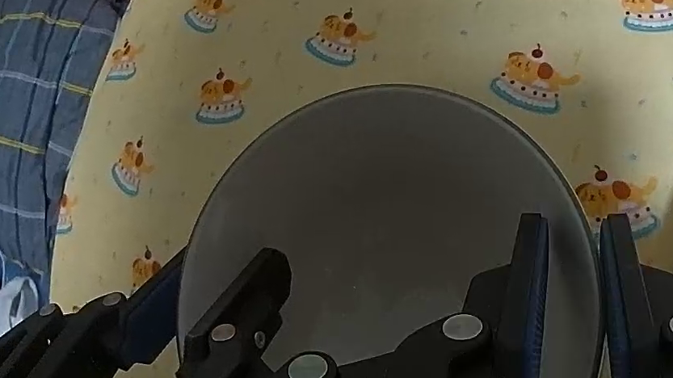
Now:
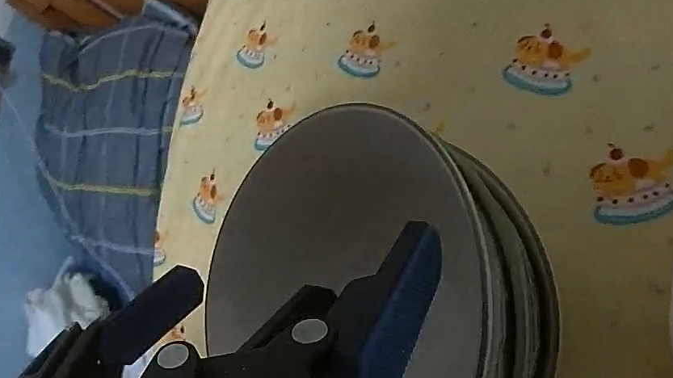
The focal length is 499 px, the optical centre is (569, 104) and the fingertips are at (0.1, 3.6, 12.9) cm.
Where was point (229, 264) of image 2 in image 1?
[213, 235]
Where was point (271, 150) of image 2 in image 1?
[290, 120]
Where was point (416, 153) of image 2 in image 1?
[490, 142]
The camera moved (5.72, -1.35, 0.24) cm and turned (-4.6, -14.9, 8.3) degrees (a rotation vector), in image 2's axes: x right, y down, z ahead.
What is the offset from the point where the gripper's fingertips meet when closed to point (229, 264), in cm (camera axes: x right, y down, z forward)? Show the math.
Same point in image 1: (213, 235)
Lens distortion: too large to triangulate
Depth ≈ 14.5 cm
Right of the camera ≈ -12.5 cm
Down from the camera ≈ 5.9 cm
From the fingertips = (right, down, depth) - fingertips = (-12.5, 5.9, 14.5) - (0.1, 3.6, 12.9) = (-12.6, 2.3, 1.6) cm
Between the fingers? no
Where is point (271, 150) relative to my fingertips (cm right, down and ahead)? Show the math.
Same point in image 1: (290, 120)
Lens distortion: too large to triangulate
Depth ≈ 15.5 cm
Right of the camera ≈ -10.7 cm
Down from the camera ≈ 1.6 cm
From the fingertips = (right, down, depth) - fingertips = (-10.7, 1.6, 15.5) - (0.1, 3.6, 12.9) = (-10.8, -2.0, 2.6) cm
Between the fingers? no
